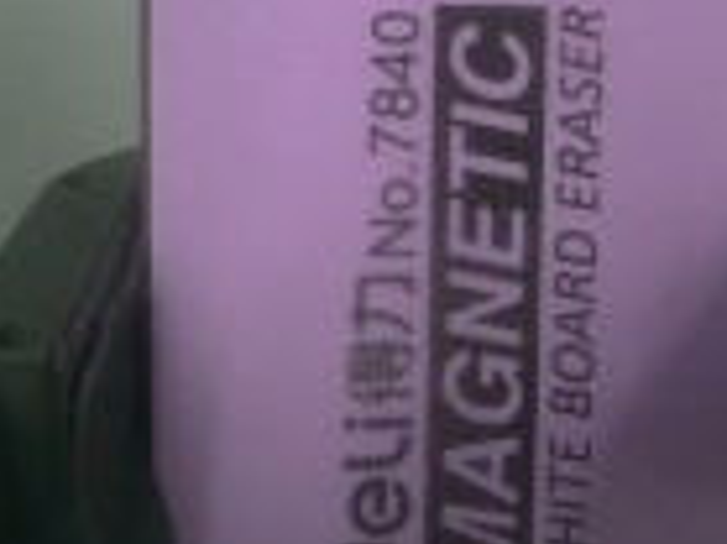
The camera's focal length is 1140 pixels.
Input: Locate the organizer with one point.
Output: Not in view.
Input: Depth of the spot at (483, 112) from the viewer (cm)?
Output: 8.3 cm.
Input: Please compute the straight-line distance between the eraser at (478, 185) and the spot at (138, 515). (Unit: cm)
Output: 3.4 cm.
